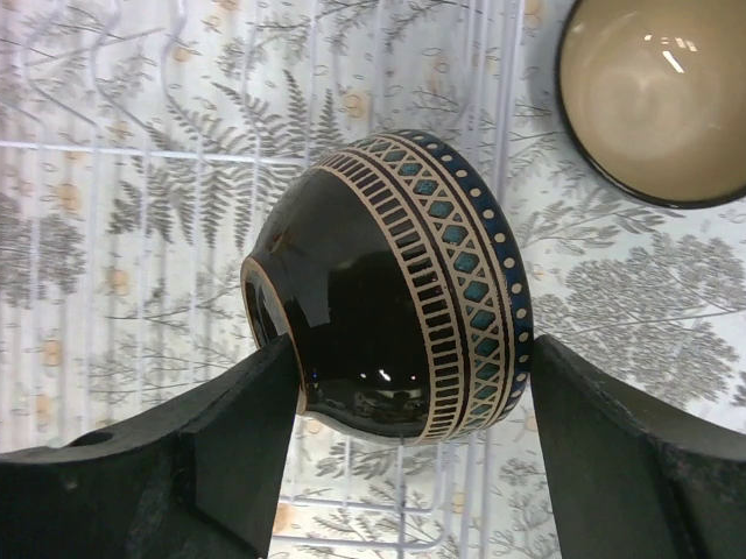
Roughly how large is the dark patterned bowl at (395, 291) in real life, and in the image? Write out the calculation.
True size ≈ 8.8 cm
Opposite edges: (338, 152), (434, 440)
Size in the image = sqrt((434 - 338)^2 + (440 - 152)^2) = 304 px
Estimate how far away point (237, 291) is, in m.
0.304
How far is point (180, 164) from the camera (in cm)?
30.0
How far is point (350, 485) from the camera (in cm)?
30.9
